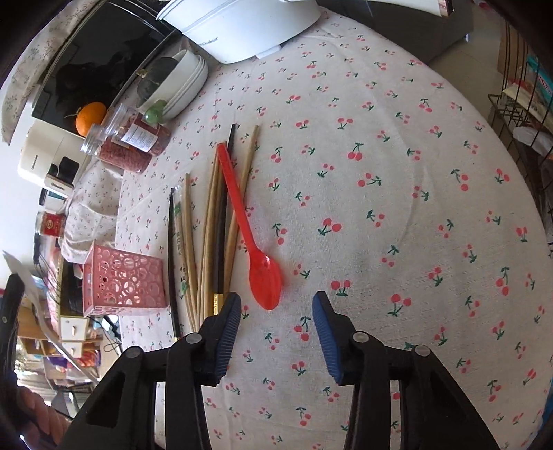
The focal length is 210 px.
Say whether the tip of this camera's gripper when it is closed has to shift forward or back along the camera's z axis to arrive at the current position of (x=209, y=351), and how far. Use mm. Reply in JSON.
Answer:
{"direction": "back", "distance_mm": 56}

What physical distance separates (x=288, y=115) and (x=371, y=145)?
96 mm

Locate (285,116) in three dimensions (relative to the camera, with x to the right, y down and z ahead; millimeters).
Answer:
(7, -132, 195)

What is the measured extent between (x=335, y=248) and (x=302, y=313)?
0.053 meters

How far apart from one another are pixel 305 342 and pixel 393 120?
0.192 m

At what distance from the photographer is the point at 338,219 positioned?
150mm

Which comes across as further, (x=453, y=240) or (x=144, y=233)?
(x=144, y=233)

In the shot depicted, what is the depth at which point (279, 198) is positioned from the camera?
7.05 inches

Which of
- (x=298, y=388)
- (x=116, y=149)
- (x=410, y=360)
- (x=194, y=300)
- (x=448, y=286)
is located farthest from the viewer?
(x=116, y=149)

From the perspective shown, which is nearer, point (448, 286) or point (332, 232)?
point (448, 286)

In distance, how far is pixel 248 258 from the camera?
18.3 centimetres

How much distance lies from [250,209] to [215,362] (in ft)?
0.477

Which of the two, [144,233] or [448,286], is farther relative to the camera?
[144,233]

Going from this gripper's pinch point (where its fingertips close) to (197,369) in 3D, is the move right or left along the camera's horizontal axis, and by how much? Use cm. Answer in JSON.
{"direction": "left", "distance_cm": 3.0}

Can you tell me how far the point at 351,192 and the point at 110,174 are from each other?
65.2 cm

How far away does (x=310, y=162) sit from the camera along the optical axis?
171 mm

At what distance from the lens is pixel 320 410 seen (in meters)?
0.124

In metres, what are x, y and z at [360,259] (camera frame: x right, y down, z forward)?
(0.056, 0.011, 0.137)

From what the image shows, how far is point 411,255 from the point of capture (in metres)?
0.119

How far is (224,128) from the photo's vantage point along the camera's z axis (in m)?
0.239

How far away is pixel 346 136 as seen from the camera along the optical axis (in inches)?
6.22

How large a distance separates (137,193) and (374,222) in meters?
0.398

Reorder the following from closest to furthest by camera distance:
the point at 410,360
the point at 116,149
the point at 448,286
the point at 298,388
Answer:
1. the point at 410,360
2. the point at 448,286
3. the point at 298,388
4. the point at 116,149

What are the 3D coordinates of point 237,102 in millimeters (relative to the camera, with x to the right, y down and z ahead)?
(-54, -189, 239)

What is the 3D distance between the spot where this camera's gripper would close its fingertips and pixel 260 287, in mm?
37

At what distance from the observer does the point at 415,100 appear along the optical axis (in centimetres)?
12.8

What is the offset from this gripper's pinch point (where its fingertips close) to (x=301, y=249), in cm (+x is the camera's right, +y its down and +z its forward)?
(1.6, -3.2, 3.1)
